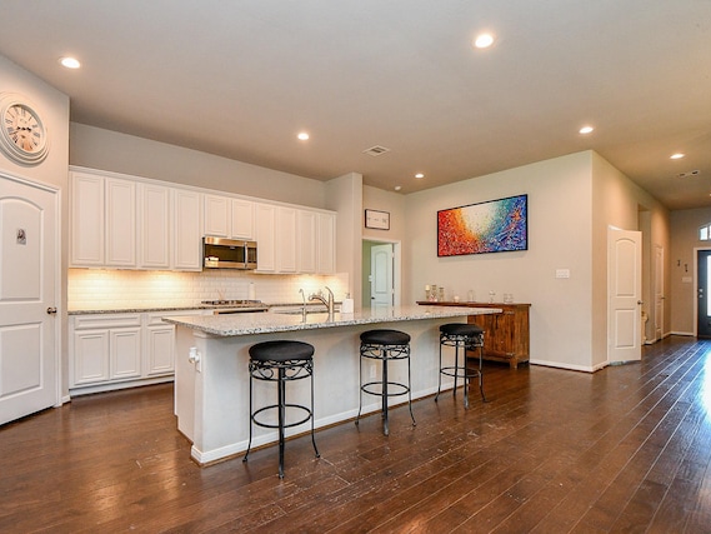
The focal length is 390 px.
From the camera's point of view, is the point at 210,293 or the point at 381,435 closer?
the point at 381,435

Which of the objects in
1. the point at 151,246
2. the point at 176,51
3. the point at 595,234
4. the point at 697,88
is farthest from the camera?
the point at 595,234

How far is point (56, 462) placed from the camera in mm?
2446

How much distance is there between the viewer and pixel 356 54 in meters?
3.06

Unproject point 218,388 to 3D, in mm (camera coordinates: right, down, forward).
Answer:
(-921, 809, 2569)

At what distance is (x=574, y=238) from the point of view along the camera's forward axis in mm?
5512

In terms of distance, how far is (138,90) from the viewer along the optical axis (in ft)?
11.6

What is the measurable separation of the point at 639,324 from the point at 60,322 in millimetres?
7560

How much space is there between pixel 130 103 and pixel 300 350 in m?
3.11

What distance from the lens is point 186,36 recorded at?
9.18 feet

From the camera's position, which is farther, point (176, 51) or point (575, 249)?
point (575, 249)

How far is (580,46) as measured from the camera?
301cm

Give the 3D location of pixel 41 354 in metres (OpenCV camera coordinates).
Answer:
(-2.82, 0.79, 3.39)

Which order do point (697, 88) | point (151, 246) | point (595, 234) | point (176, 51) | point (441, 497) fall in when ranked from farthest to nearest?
1. point (595, 234)
2. point (151, 246)
3. point (697, 88)
4. point (176, 51)
5. point (441, 497)

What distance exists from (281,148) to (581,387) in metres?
4.59

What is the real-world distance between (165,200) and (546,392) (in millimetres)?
4841

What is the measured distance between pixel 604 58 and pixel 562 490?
124 inches

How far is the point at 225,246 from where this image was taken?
5076 mm

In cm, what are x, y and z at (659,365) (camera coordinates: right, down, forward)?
(432, 141, 577)

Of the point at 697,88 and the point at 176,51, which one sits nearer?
the point at 176,51

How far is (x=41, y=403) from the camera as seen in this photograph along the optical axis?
11.0 ft

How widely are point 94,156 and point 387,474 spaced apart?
14.8 feet

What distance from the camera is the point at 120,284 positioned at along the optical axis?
178 inches
